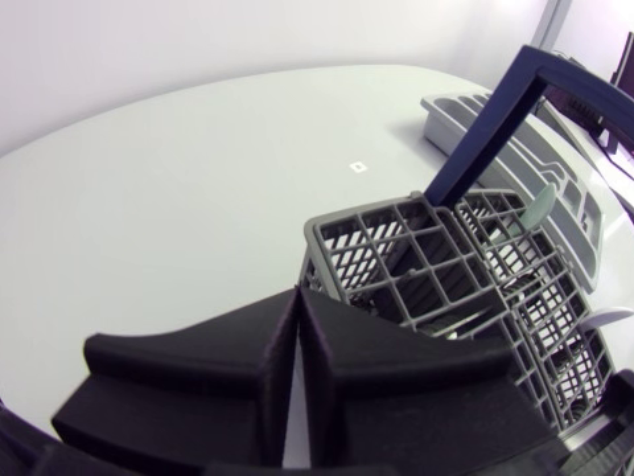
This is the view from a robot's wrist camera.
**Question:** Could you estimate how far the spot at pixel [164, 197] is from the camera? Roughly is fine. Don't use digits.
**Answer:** Twenty-six centimetres

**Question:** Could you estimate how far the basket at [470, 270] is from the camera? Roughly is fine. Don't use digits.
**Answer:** Thirteen centimetres

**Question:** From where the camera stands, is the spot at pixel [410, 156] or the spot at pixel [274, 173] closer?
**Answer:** The spot at pixel [274, 173]

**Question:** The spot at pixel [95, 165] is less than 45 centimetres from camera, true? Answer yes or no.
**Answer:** Yes

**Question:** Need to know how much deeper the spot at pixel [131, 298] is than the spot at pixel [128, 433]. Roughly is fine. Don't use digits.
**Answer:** Seventeen centimetres

